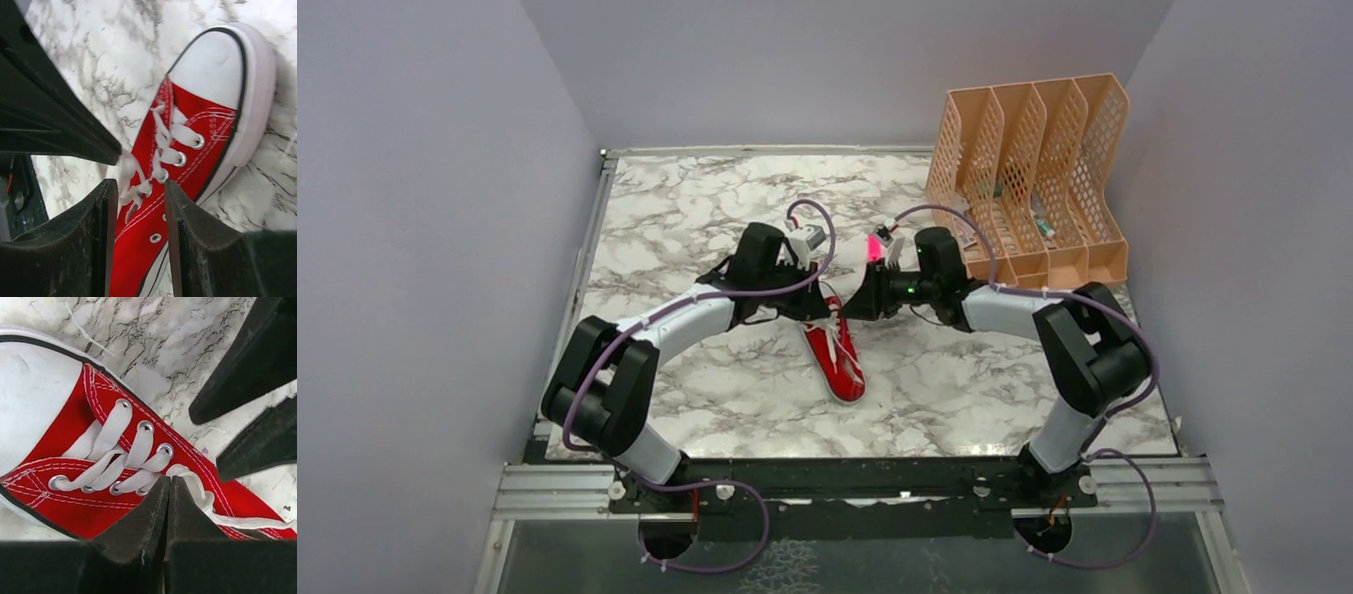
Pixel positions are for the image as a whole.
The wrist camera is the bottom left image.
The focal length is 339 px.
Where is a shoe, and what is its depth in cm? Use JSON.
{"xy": [56, 444], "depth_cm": 16.0}
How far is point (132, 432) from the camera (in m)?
0.170
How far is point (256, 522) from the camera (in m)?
0.207
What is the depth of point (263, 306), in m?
0.136
